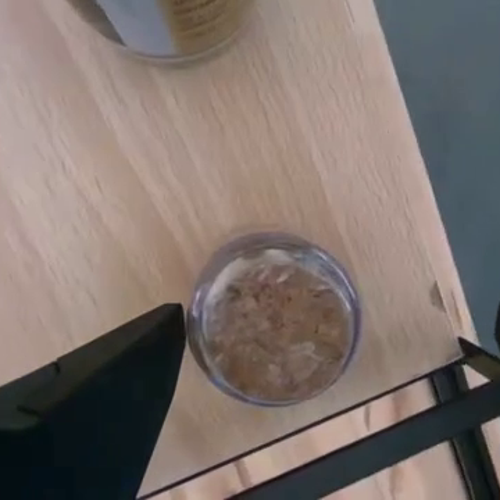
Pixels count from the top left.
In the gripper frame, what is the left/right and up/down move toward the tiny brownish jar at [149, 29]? left: 4.6 centimeters, then up: 6.6 centimeters
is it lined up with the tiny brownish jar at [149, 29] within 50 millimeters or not no
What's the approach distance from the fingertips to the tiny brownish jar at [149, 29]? approx. 2.2 centimeters
